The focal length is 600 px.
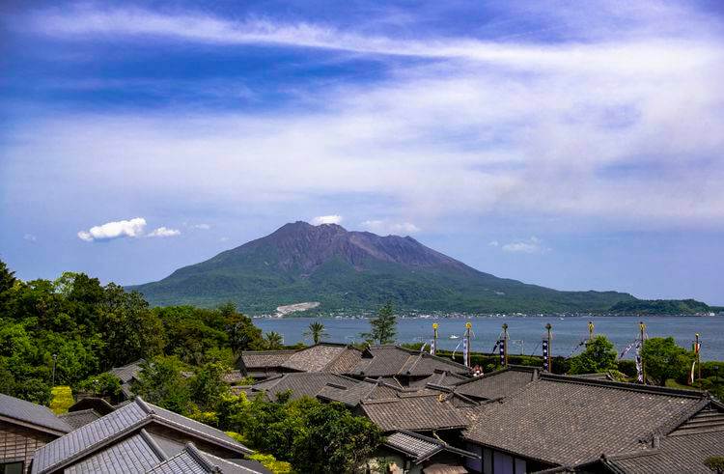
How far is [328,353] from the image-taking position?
47.9m

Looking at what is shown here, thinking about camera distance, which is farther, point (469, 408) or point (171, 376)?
point (171, 376)

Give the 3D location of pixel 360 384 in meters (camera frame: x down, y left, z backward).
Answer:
(7.59, 0.07, -31.09)

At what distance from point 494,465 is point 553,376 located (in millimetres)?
5605

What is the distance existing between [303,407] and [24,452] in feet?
40.0

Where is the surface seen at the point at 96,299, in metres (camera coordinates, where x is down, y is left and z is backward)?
(4.91, 20.80, -47.31)

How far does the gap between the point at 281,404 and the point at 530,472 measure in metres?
11.6

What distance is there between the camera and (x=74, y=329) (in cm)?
4412

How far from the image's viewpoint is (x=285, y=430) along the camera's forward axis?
2389 centimetres

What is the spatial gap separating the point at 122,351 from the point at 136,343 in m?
1.30

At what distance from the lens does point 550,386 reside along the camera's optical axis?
24312 millimetres

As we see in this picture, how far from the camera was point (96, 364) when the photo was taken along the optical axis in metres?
43.5

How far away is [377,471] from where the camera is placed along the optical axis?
1978 cm

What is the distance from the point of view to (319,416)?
62.4 ft

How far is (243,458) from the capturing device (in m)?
15.8

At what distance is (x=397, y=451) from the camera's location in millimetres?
20016

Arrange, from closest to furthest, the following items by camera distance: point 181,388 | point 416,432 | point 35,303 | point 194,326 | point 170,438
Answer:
1. point 170,438
2. point 416,432
3. point 181,388
4. point 35,303
5. point 194,326

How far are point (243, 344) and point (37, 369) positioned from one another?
88.9ft

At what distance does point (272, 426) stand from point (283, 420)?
0.59 metres

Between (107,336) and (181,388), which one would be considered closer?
(181,388)

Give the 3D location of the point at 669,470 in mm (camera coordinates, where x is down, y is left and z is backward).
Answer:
(6134, -8073, -15883)

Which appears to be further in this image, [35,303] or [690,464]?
[35,303]

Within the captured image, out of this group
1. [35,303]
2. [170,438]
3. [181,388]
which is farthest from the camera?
[35,303]
